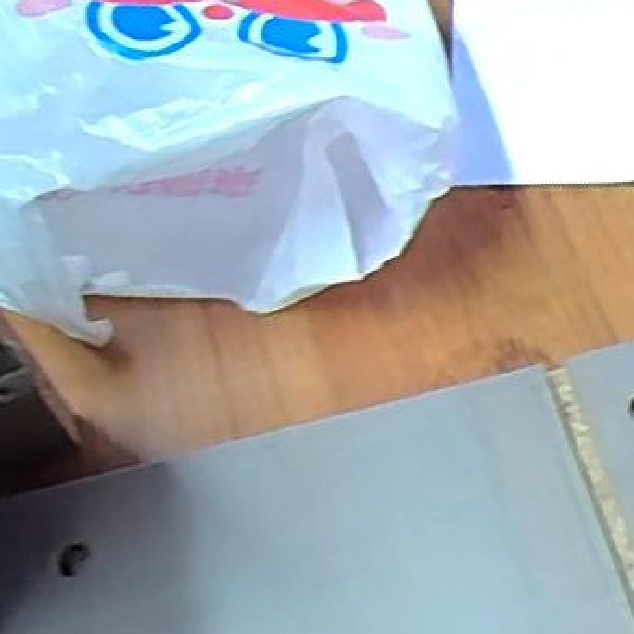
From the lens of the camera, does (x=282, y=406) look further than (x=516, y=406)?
Yes

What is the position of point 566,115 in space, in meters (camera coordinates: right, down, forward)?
(0.131, -0.106, 0.538)

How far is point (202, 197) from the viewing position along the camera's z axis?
1.742 ft

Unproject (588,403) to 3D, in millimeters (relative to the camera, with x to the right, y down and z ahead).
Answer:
(116, 37, 440)

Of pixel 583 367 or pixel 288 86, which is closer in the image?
pixel 288 86

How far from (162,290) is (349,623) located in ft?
0.63

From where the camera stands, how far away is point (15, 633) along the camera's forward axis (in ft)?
1.38

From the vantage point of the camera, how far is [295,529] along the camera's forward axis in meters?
0.41

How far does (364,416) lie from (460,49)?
0.23 m

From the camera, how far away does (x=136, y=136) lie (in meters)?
0.41

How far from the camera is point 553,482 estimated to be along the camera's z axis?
41.1cm

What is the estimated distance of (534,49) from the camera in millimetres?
568

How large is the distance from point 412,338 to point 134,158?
0.497ft

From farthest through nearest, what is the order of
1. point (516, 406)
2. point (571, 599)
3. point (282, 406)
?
1. point (282, 406)
2. point (516, 406)
3. point (571, 599)

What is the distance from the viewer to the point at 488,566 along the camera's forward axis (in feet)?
1.30

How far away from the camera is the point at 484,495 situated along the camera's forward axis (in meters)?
0.41

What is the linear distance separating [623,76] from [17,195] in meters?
0.32

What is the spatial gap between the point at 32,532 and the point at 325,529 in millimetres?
123

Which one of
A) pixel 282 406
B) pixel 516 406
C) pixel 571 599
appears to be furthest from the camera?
pixel 282 406

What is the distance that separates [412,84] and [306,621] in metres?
0.21

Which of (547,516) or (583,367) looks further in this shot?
(583,367)

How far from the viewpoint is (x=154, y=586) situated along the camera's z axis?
1.370ft

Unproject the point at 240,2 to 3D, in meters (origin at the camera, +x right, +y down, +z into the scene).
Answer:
(-0.033, -0.134, 0.447)
